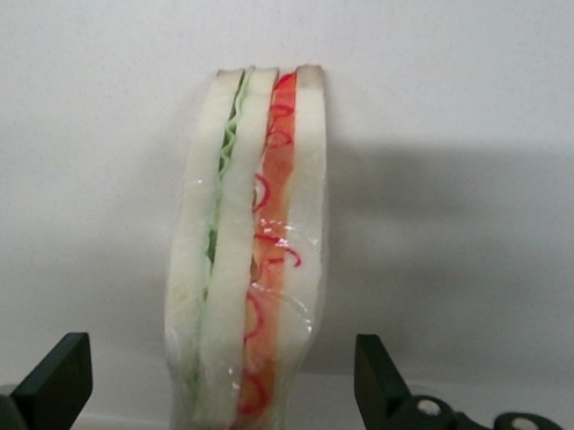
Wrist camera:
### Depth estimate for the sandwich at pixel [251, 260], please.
It's about 13.6 cm away.

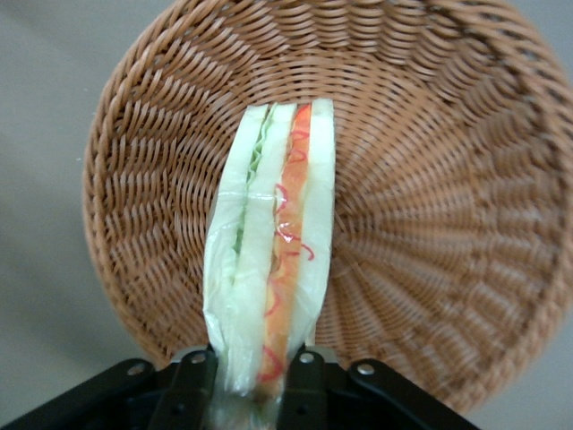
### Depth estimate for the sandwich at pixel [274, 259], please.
It's about 14.8 cm away.

